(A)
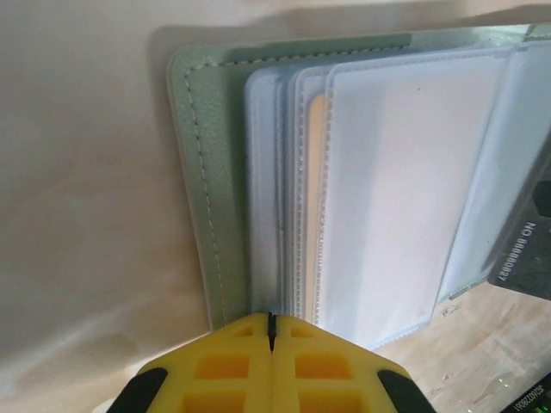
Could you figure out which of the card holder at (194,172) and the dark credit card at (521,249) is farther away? dark credit card
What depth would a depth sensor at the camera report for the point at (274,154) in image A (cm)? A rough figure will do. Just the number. 7
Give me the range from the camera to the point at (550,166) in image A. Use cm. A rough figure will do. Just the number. 13
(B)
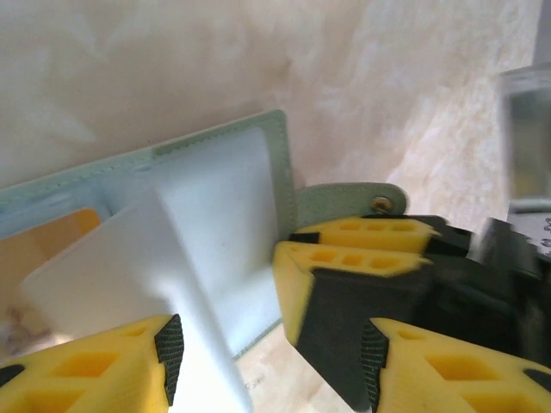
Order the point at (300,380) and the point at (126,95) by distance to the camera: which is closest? point at (126,95)
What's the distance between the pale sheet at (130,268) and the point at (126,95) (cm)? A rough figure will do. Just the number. 5
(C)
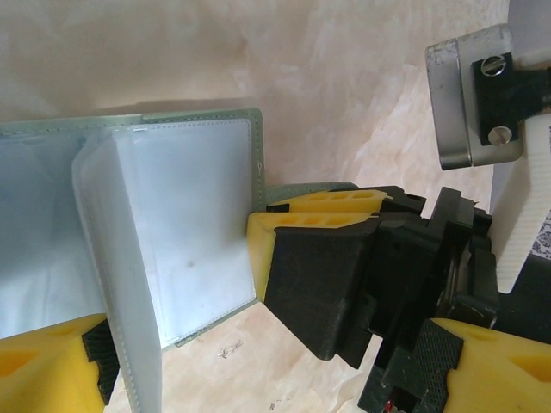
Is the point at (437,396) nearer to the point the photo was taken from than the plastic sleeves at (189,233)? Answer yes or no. yes
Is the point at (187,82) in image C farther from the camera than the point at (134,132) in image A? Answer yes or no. yes
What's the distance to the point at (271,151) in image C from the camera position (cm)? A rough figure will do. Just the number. 18
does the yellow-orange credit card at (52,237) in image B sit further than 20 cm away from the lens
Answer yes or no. no
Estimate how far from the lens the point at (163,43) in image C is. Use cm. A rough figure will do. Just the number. 13
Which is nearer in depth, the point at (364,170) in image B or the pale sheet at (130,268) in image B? pale sheet at (130,268) in image B
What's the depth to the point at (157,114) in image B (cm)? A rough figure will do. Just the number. 11
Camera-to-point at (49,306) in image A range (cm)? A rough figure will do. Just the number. 7
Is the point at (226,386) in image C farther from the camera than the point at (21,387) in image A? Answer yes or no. yes
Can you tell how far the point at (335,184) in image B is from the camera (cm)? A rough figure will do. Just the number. 17
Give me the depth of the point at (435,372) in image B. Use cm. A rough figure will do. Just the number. 6
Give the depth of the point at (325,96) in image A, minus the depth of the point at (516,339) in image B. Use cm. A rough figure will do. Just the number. -2
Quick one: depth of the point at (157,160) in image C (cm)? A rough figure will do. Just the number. 13
